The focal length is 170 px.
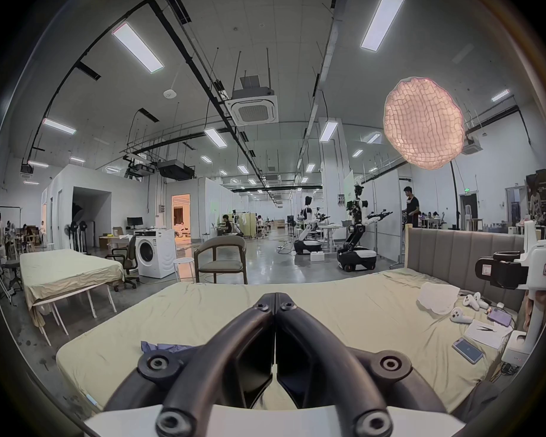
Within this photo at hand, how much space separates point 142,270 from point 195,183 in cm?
570.6

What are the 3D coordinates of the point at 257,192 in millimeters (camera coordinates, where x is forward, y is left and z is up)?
(8390, 800, 1295)

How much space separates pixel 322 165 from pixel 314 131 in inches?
70.47

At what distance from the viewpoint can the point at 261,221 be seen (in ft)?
25.786

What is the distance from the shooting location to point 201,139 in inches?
281.11

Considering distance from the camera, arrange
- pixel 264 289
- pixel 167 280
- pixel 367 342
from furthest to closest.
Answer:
pixel 167 280 > pixel 264 289 > pixel 367 342

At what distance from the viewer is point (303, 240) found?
4596 millimetres

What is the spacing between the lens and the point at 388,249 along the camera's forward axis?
288.6cm

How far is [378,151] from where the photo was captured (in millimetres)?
7761

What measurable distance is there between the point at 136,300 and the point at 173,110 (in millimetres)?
6391

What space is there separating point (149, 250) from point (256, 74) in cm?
531.4

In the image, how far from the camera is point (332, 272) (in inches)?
109.73

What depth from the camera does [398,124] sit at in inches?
44.33

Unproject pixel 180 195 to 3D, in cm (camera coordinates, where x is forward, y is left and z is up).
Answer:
(736.1, 449.2, 114.6)

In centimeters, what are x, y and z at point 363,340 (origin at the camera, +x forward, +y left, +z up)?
(46.5, -34.5, -46.3)

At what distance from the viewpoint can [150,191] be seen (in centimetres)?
666.8

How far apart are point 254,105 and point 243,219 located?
18.028ft

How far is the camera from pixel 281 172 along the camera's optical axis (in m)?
8.858

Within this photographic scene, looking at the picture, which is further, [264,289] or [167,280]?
[167,280]

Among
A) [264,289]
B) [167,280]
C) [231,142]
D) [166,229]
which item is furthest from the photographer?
[231,142]

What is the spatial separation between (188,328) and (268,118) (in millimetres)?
4001

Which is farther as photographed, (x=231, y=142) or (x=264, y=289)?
(x=231, y=142)

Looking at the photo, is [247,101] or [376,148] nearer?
[247,101]
